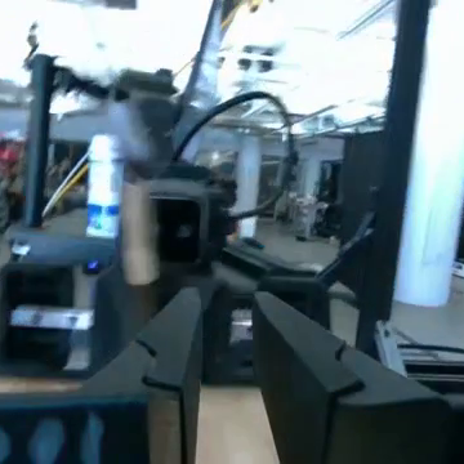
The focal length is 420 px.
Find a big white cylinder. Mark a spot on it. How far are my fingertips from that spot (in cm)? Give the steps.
Where the fingertips would meet: at (233, 308), depth ≈ 11.0 cm
Big white cylinder: at (103, 152), depth ≈ 86.5 cm
Ahead = object depth − fingertip depth = 86.5 − 11.0 = 75.5 cm
Right of the fingertips ≈ -19.8 cm
Down from the fingertips ≈ -19.1 cm
Straight-line distance = √(ahead² + right² + down²) = √(75.5² + (-19.8)² + (-19.1)²) = 80.4 cm
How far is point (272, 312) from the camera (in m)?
0.091
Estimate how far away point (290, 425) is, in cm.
7.8
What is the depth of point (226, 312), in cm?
23.1
